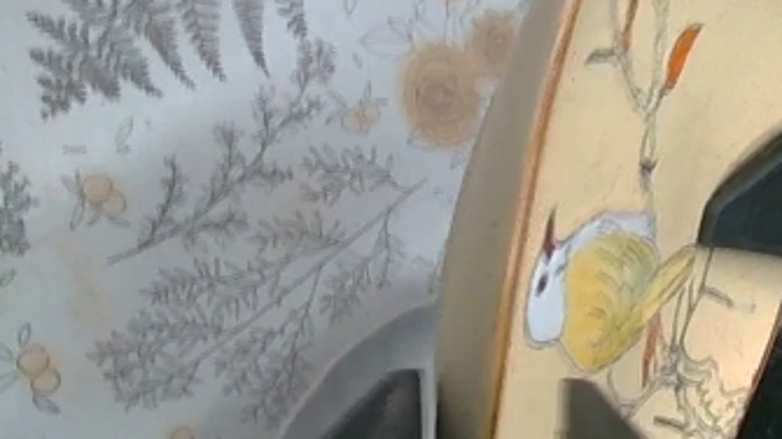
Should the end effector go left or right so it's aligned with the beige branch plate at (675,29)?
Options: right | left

right

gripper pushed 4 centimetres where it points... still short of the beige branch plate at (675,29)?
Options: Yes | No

Yes

